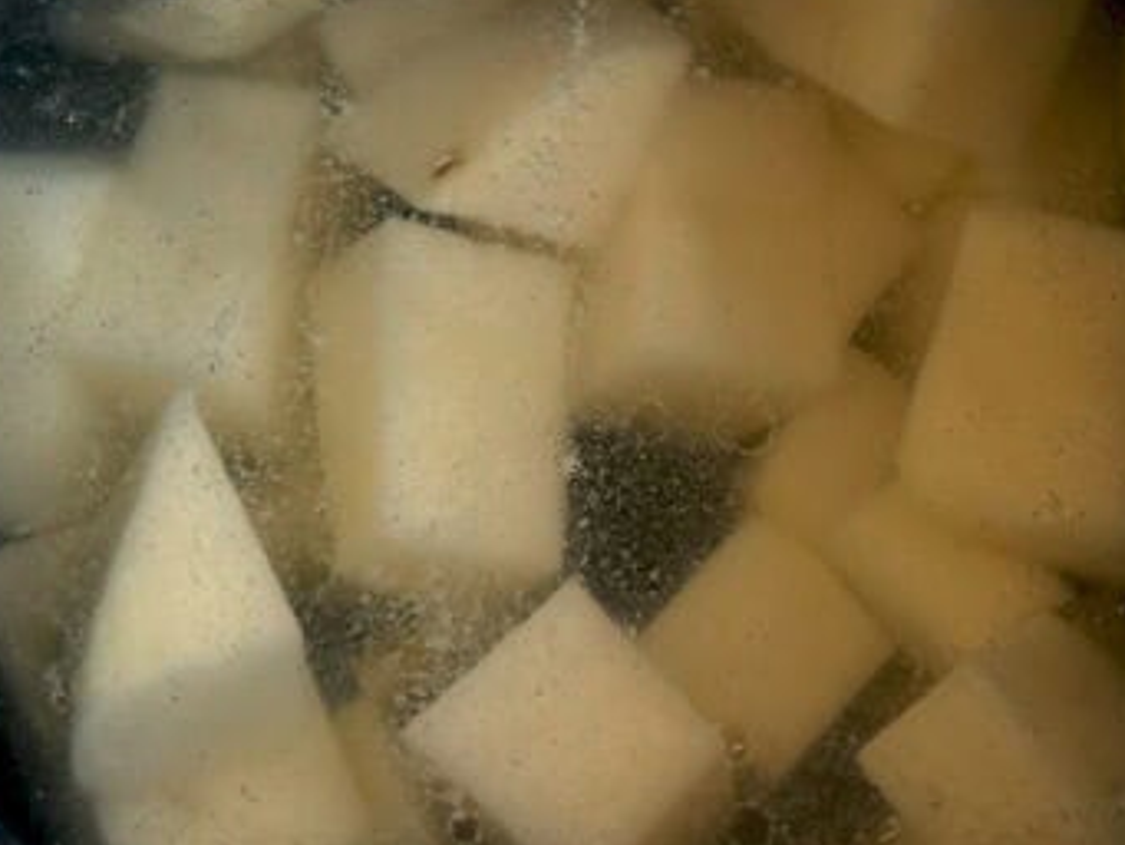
Input: What distance is the cubed potato at pixel <183, 628> from the camera at? I need it in inches.
Output: 20.1
Input: Give me the range from the camera to pixel <879, 724>. I need it in inches.
Output: 20.1
Input: Report the point-to-point distance between pixel <879, 724> and the cubed potato at pixel <183, 628>. I need it in inches.
Output: 2.9
Input: Camera distance of pixel <4, 341>? I need it in inches.
Output: 20.5
